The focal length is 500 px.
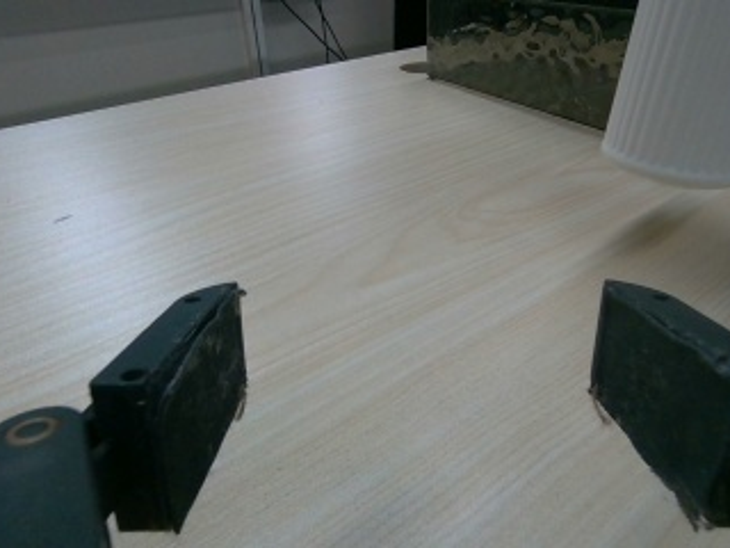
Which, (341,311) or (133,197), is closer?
(341,311)

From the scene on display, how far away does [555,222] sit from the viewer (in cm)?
26.3

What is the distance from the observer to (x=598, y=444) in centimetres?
15.1

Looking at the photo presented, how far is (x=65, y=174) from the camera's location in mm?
342

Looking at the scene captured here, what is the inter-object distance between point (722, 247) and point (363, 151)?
0.744ft

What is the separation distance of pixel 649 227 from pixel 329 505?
21.9cm

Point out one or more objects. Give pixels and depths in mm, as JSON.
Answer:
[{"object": "white bottle", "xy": [722, 87], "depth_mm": 189}]

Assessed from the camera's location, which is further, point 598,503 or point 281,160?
point 281,160

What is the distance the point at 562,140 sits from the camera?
364 mm

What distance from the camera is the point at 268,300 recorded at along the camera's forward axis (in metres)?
0.22

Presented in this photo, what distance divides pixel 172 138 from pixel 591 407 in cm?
35.9

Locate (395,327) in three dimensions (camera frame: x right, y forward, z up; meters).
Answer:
(0.013, 0.200, -0.022)

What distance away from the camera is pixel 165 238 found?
265mm

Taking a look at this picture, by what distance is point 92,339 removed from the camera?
20.2 centimetres

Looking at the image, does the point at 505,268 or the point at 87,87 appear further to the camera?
the point at 87,87

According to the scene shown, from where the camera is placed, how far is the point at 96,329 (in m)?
0.21

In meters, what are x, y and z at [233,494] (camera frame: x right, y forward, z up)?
(-0.038, 0.143, -0.063)

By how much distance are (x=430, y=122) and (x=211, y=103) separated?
213 mm
